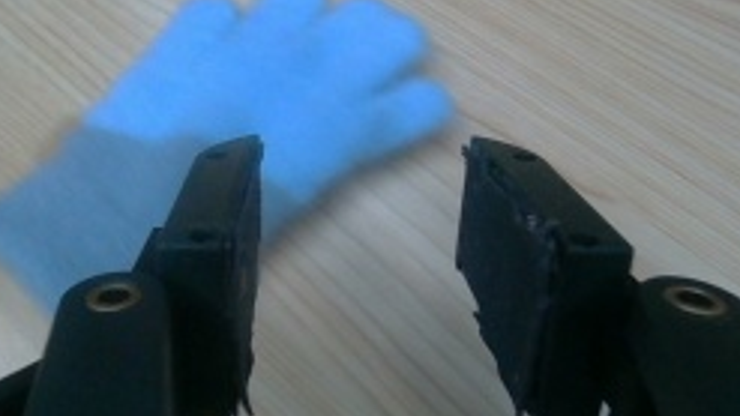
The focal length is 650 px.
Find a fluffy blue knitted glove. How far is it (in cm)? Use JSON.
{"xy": [292, 73], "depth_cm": 18.5}
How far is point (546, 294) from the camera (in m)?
0.074
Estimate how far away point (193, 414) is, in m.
0.078
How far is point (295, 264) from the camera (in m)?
0.170
